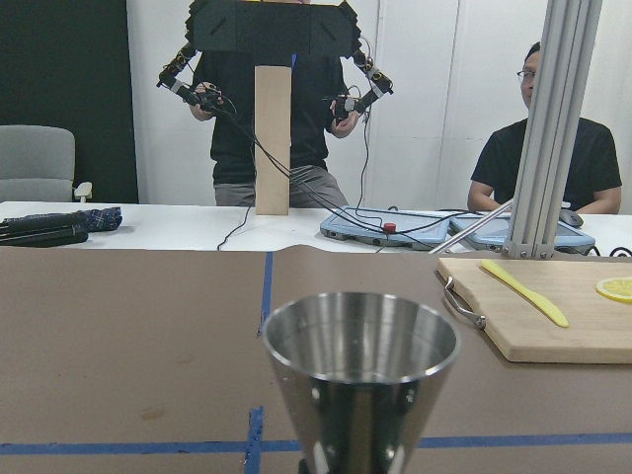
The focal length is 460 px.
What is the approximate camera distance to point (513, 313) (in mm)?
486

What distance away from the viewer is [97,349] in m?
0.425

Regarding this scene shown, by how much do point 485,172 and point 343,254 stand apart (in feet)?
4.560

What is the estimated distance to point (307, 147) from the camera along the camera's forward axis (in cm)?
163.0

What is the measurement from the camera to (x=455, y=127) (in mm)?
2575

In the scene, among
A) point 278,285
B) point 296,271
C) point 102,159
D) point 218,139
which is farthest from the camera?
point 102,159

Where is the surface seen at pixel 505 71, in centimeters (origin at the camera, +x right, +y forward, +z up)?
(102.9, 250.4, 91.8)

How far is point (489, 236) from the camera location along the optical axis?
3.530ft

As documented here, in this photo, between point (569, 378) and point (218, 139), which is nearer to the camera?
point (569, 378)

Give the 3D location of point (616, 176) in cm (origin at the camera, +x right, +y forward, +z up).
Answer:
(110.9, 169.0, 23.4)

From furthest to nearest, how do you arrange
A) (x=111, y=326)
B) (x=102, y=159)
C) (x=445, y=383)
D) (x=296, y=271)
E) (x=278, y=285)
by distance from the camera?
(x=102, y=159) > (x=296, y=271) > (x=278, y=285) > (x=111, y=326) > (x=445, y=383)

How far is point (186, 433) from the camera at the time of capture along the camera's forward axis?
32.7cm

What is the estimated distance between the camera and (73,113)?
7.244 feet

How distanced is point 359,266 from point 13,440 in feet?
1.466

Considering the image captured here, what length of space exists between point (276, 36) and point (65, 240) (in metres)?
0.693

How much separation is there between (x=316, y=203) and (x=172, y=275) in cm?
97.4

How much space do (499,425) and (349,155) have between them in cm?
230.7

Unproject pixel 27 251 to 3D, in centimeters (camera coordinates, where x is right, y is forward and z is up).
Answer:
(-41.6, 65.9, -1.7)

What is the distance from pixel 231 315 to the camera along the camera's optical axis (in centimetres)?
49.7

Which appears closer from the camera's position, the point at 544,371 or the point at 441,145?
the point at 544,371

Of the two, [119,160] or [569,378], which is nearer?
[569,378]

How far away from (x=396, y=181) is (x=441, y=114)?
441 millimetres

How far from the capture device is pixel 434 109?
8.315ft
